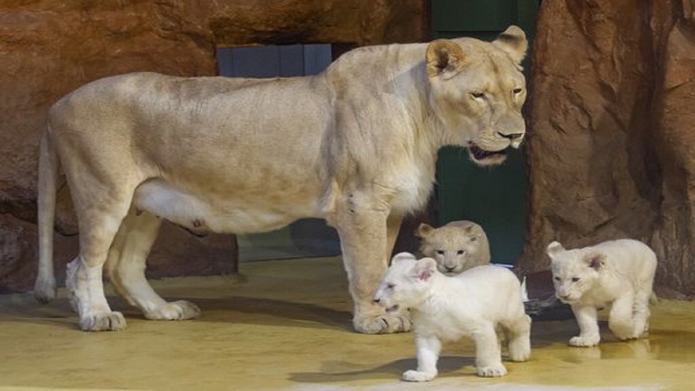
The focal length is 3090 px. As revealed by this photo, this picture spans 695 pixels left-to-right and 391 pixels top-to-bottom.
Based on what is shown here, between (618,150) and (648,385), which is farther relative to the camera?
(618,150)

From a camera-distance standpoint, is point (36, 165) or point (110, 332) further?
point (36, 165)

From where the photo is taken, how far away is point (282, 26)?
2255 centimetres

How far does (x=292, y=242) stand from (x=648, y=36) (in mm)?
9303

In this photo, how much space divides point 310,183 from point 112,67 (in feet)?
13.9

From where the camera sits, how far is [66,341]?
17359mm

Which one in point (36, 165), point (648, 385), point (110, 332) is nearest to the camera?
point (648, 385)

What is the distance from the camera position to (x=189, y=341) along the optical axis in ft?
56.2

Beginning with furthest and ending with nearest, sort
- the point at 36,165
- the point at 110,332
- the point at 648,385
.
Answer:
the point at 36,165 > the point at 110,332 > the point at 648,385

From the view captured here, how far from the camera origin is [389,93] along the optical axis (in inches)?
693

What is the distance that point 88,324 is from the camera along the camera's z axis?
59.0 ft

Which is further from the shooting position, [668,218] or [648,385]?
[668,218]

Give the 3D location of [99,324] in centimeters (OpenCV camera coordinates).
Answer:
(-144, 75, 1794)

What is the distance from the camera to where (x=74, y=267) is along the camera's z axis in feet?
61.0

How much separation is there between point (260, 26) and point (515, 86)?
5.59 meters

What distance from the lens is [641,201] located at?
19906mm

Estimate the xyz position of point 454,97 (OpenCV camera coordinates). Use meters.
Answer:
(0.60, -0.55, 17.16)

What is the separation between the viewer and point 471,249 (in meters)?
17.8

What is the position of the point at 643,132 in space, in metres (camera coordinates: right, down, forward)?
(1.89, -0.40, 19.75)

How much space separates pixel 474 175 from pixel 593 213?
14.3 ft

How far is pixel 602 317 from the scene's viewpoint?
1811 cm

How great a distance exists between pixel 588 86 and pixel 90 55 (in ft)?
12.3

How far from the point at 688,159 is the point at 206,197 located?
292 centimetres
